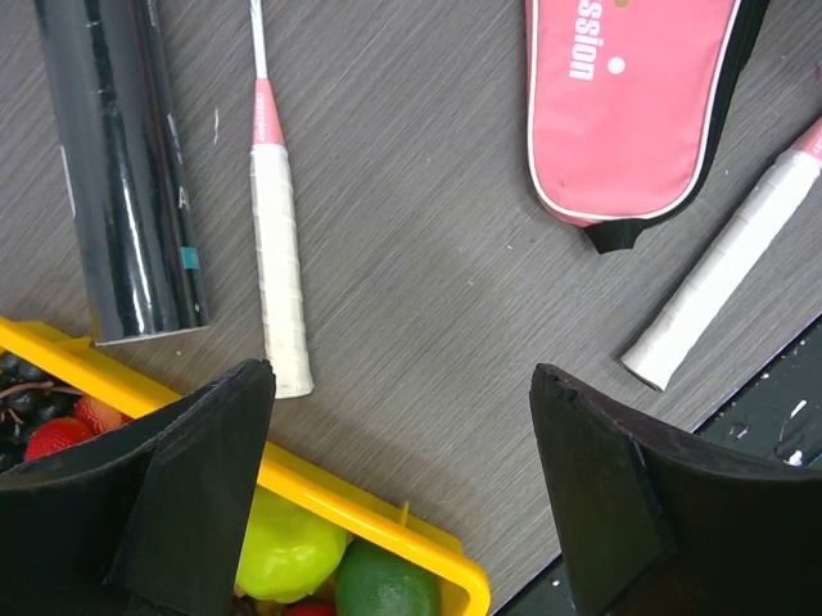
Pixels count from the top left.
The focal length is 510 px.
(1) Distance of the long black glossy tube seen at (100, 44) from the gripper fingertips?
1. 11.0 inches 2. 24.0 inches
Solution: 1
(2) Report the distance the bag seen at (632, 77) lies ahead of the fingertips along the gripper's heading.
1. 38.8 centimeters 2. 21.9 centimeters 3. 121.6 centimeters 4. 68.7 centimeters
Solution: 2
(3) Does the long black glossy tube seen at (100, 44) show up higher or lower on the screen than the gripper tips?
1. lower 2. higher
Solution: 2
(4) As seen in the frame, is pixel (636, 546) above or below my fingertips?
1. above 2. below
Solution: 2
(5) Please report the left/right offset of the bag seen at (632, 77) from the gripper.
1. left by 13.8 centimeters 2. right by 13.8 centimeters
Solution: 2
